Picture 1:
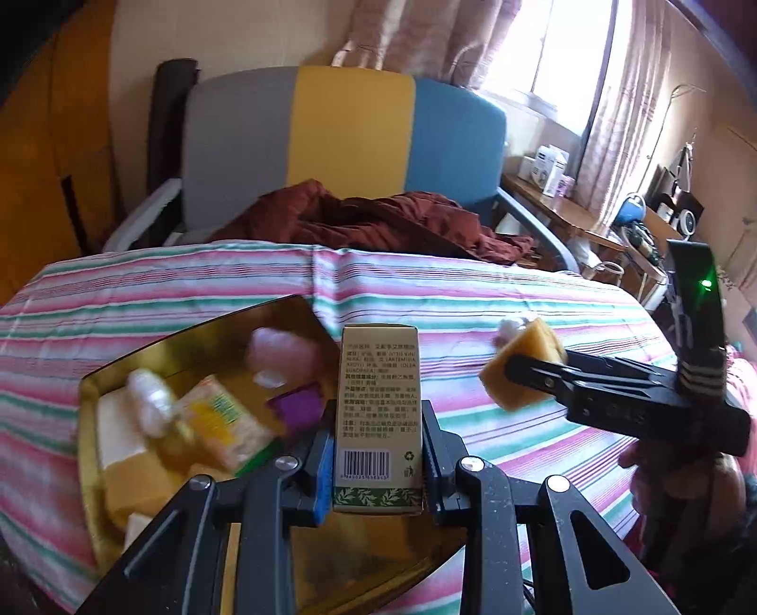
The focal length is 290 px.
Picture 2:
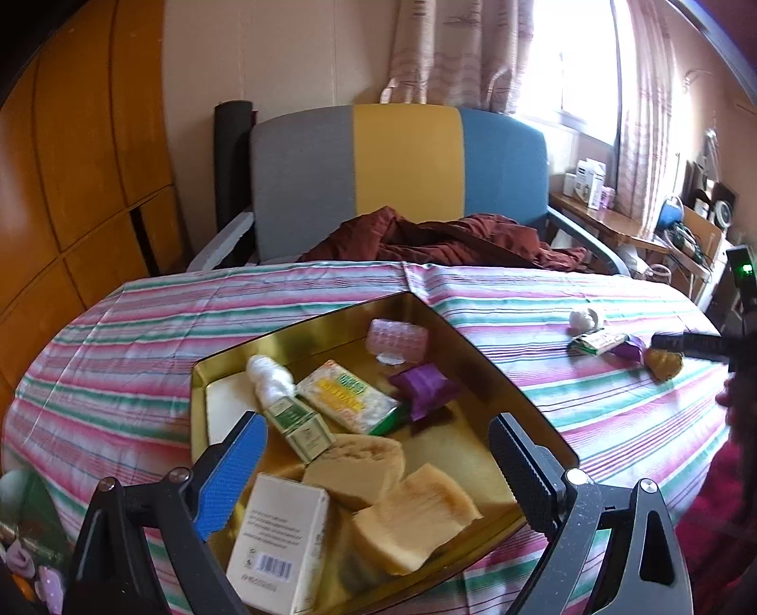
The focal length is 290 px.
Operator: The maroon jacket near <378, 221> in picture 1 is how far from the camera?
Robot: Roughly 55.5cm from the viewpoint.
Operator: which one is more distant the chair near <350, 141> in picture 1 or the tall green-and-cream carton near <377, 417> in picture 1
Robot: The chair is deeper.
